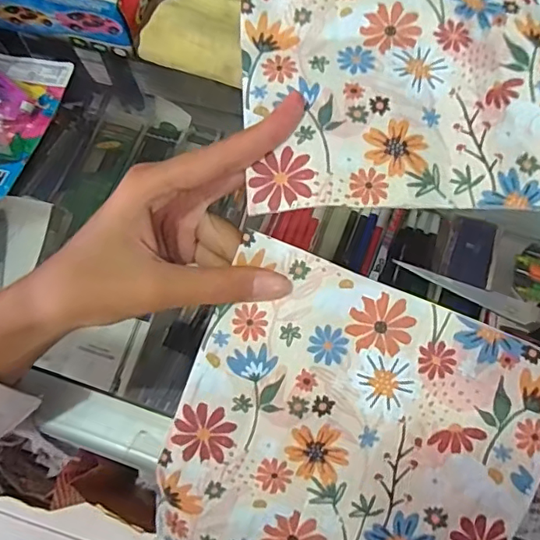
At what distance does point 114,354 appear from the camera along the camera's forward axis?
523mm

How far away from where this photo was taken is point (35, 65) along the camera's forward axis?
41.8cm

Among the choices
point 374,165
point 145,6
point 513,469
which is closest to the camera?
point 374,165

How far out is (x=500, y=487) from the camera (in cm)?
24.4

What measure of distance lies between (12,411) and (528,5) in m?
0.34

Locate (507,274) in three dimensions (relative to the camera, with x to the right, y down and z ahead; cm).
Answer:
(25.2, 0.3, 55.9)

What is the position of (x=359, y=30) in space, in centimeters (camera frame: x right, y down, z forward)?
(4.4, -11.7, 24.3)

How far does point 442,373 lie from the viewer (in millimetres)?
244

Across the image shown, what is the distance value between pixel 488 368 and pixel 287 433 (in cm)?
9.4

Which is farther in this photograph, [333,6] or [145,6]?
[145,6]

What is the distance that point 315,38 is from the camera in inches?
9.59

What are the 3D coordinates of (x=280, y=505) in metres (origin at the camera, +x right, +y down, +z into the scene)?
(0.006, 0.106, 0.263)

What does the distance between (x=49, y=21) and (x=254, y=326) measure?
1.078 ft

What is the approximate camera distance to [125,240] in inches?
9.14

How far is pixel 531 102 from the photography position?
23.4 centimetres

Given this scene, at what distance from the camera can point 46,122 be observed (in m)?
0.41

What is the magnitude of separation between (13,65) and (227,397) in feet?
1.10

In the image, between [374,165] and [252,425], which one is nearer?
[374,165]

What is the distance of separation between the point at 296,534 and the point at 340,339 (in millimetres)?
95

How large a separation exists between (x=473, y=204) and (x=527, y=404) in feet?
0.29

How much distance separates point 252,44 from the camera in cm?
24.4

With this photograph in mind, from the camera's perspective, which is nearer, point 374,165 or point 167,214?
point 374,165

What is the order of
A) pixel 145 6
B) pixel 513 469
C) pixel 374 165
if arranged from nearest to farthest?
pixel 374 165
pixel 513 469
pixel 145 6
